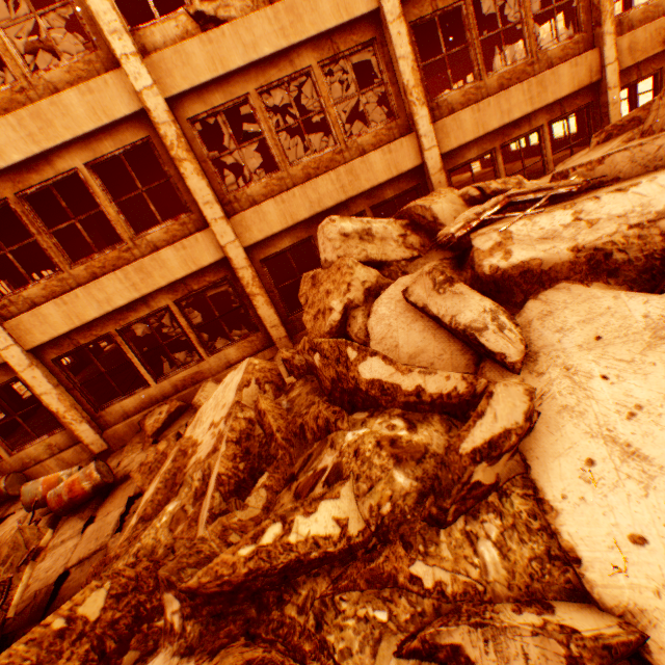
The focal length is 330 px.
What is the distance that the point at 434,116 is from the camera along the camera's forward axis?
7.60 m

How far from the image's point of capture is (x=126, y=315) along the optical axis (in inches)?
289

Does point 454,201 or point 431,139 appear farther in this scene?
point 431,139

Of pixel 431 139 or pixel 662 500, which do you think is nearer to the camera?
pixel 662 500

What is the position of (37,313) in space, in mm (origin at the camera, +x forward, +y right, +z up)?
(6832, -6053, 395)

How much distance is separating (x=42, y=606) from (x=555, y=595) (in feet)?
20.6

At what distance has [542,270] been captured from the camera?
424cm

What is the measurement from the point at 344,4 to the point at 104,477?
399 inches

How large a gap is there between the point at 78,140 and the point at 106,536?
6.97m

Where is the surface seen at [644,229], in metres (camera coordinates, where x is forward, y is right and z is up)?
(3.83, 3.59, 1.19)

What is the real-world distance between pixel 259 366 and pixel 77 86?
6.01 m

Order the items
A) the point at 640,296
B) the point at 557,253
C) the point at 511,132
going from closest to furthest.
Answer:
1. the point at 640,296
2. the point at 557,253
3. the point at 511,132

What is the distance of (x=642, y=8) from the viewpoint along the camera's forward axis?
7961 millimetres

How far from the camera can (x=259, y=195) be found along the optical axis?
725cm

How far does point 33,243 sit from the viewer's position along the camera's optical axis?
13.9 meters

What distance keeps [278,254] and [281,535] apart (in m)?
6.27

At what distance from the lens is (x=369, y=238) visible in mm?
6348

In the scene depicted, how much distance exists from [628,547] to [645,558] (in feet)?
0.32

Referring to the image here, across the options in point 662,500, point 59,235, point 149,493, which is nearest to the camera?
point 662,500

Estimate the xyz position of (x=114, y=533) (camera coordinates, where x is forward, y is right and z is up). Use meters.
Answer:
(5.18, -3.39, -3.13)

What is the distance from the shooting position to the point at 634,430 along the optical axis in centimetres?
275

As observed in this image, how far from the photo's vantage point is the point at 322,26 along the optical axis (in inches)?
256

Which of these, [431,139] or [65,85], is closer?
[65,85]
